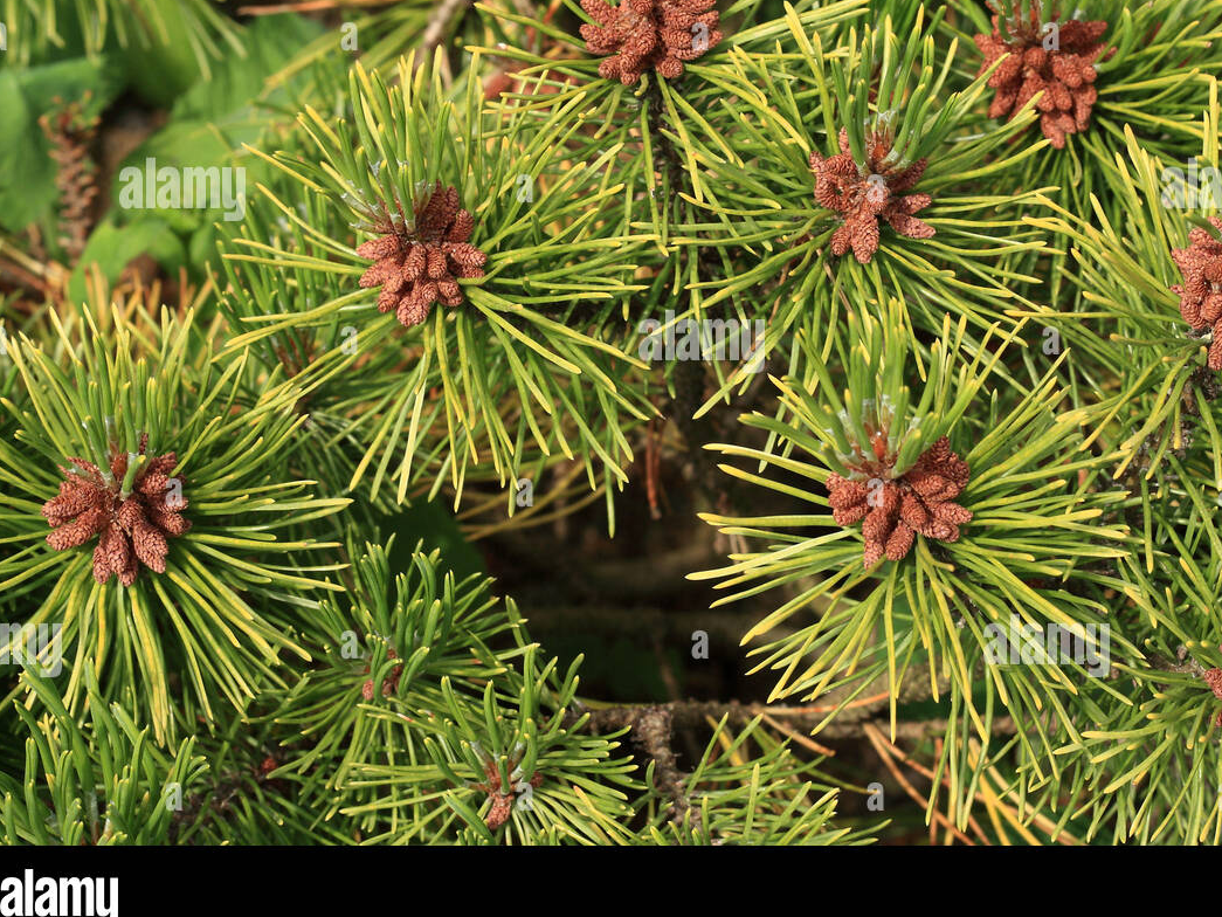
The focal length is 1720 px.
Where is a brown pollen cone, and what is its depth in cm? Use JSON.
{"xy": [118, 514], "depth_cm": 34.7}
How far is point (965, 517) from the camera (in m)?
0.327
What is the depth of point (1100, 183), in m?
0.383
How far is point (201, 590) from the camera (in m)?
0.354
